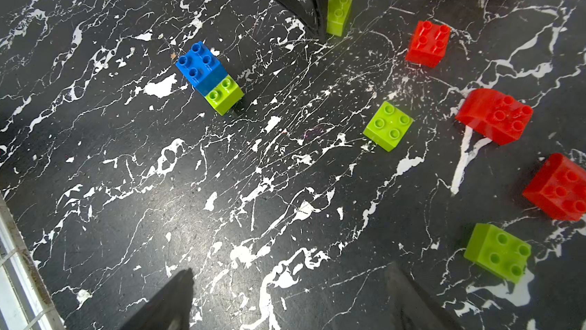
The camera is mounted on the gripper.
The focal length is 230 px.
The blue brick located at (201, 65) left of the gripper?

Yes.

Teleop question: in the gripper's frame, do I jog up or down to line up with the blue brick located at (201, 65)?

up

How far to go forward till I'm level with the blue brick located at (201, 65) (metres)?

0.16

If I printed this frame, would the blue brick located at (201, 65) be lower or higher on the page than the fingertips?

Higher.

